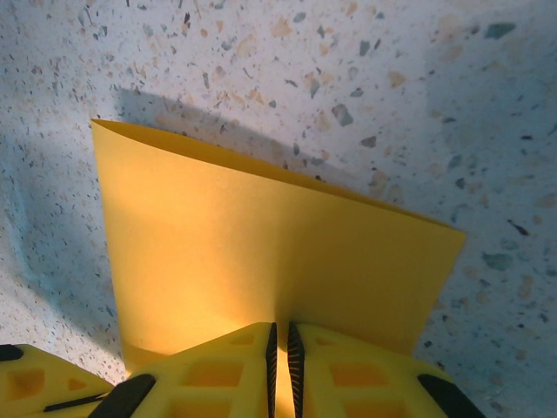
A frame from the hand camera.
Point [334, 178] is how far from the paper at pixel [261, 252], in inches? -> 1.0in
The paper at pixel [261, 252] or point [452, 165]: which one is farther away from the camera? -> the paper at pixel [261, 252]
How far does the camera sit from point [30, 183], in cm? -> 14.0cm
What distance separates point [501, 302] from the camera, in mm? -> 64mm
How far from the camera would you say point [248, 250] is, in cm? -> 8.6cm
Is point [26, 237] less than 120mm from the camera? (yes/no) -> no
